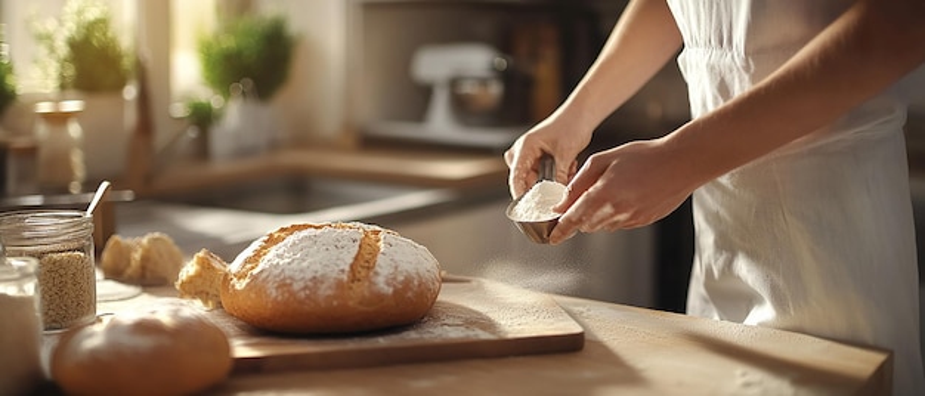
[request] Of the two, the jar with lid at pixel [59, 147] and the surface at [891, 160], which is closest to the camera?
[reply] The surface at [891, 160]
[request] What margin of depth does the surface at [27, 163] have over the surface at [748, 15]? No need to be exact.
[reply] 4 feet
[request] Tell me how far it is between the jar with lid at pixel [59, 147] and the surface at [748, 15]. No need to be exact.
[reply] 5 feet
